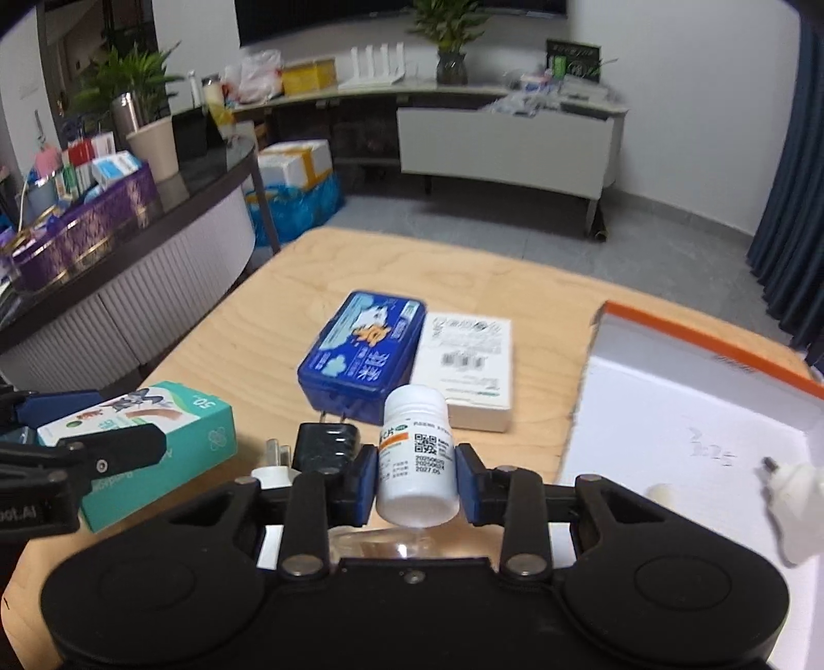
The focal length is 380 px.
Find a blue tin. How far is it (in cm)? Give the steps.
Pixel: (361, 354)
Edges: (315, 341), (411, 366)
Apparent size = √((411 - 315)² + (366 - 341)²) = 99 px
Physical size ≈ 6.3 cm
Depth = focal length × physical size / apparent size = 380 × 6.3 / 99 = 24.2 cm
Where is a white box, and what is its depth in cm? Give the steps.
Pixel: (464, 354)
Edges: (413, 366), (511, 376)
Apparent size = √((511 - 413)² + (376 - 366)²) = 99 px
Physical size ≈ 5.9 cm
Depth = focal length × physical size / apparent size = 380 × 5.9 / 99 = 22.6 cm
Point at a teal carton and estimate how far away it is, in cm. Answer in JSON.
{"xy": [195, 422], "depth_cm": 16.2}
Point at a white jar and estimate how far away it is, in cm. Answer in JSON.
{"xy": [416, 456], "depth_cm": 12.6}
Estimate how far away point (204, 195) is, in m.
0.43
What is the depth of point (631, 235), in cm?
116.4
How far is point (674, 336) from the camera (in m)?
0.22
